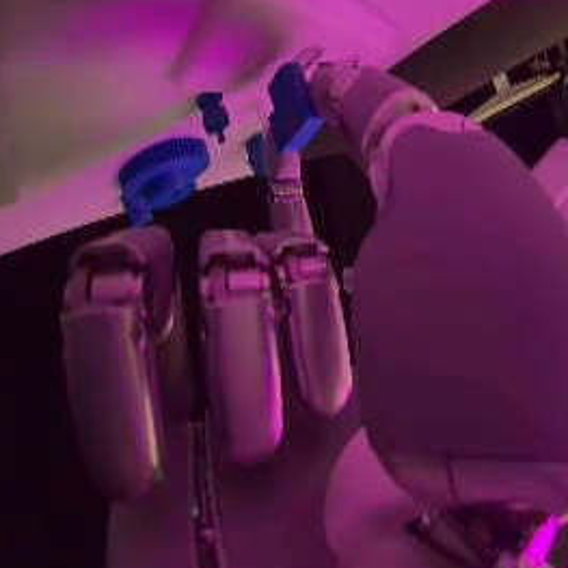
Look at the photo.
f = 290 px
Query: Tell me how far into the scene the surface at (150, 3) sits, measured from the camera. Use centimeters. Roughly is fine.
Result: 7 cm
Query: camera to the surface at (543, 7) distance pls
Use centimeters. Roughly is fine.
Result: 14 cm
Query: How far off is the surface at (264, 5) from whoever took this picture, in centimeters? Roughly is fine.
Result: 8 cm
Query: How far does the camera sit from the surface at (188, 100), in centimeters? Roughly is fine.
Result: 13 cm
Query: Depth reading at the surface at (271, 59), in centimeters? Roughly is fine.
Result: 11 cm
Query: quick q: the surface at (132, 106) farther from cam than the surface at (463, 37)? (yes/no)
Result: no
